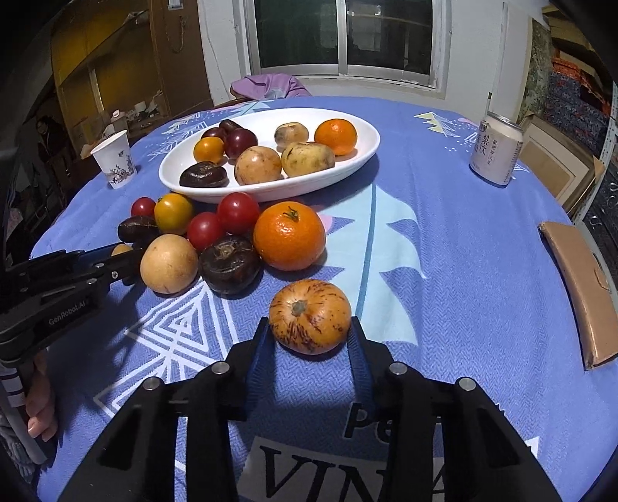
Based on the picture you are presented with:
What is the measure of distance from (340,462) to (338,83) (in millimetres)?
1454

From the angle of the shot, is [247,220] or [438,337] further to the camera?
[247,220]

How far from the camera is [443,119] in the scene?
389mm

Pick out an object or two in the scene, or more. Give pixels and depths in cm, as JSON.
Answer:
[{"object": "mandarin", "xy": [290, 235], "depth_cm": 13.3}, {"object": "can", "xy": [496, 152], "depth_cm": 20.1}, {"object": "streaked orange fruit", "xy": [310, 316], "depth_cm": 10.2}]

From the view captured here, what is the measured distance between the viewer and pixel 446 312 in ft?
0.42

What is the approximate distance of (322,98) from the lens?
0.47 metres

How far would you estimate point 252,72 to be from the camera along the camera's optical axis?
109.1 centimetres

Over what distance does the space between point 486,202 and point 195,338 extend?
299 mm

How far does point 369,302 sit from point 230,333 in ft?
0.28

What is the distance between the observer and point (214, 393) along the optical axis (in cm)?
6.1

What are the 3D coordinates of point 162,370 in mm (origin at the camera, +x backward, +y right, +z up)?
(-114, -91, -65)

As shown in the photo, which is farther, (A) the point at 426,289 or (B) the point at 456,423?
(A) the point at 426,289

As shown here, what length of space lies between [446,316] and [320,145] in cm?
16.2

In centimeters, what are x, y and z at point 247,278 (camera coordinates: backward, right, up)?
(-13.9, -3.8, -0.9)

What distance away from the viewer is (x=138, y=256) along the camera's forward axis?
15.0cm

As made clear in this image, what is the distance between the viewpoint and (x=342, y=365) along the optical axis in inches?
4.52

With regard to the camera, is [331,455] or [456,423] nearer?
[456,423]

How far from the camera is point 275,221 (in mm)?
135
